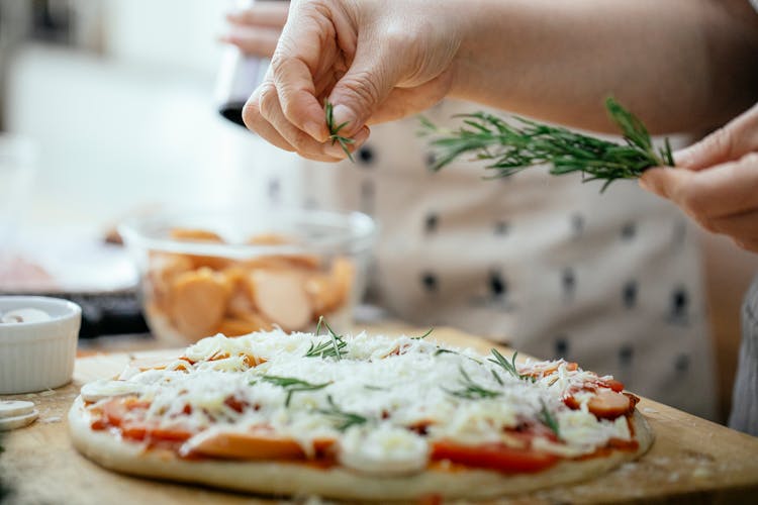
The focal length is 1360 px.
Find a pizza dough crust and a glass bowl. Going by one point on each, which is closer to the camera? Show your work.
Pizza dough crust: at (336, 478), depth: about 63.4 cm
Glass bowl: at (248, 269), depth: about 99.1 cm
Comparison: 63.4 < 99.1
Answer: pizza dough crust
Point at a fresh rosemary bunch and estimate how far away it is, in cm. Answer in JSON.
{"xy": [551, 145], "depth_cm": 76.8}
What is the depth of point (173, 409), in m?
0.675
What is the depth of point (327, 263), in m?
1.036
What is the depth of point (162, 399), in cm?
68.3
